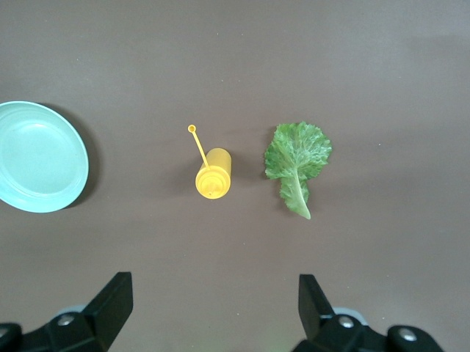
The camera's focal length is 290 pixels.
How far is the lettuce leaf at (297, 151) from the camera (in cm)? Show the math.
Real size ≈ 13.8 cm
Opposite edges: (283, 198), (307, 124)
Apparent size = √((307 − 283)² + (198 − 124)²) = 78 px
Distance from the camera = focal length × real size / apparent size = 290 × 13.8 / 78 = 51.3 cm
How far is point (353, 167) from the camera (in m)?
0.526
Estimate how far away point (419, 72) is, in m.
0.482
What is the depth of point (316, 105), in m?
0.496
